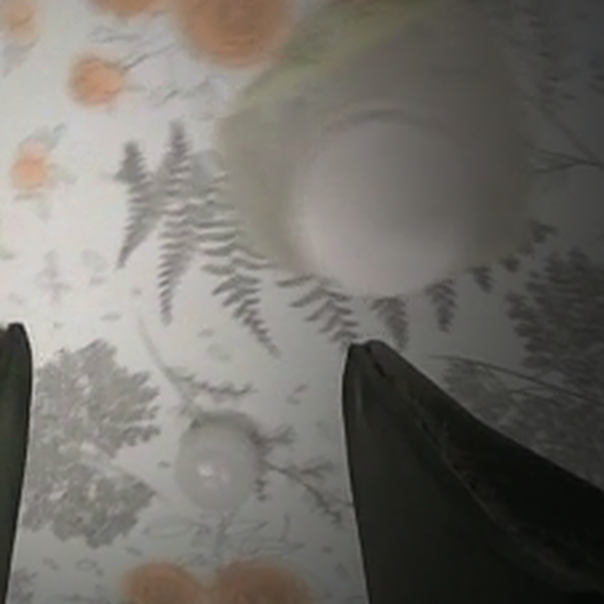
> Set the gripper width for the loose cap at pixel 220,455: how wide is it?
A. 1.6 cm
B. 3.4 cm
B. 3.4 cm
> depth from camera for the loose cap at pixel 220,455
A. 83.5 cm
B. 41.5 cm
B. 41.5 cm
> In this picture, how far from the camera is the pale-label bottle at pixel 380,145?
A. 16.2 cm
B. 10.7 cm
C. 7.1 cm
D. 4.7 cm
A. 16.2 cm
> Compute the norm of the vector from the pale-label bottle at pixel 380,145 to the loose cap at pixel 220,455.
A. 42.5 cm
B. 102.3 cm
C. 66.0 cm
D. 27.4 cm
D. 27.4 cm
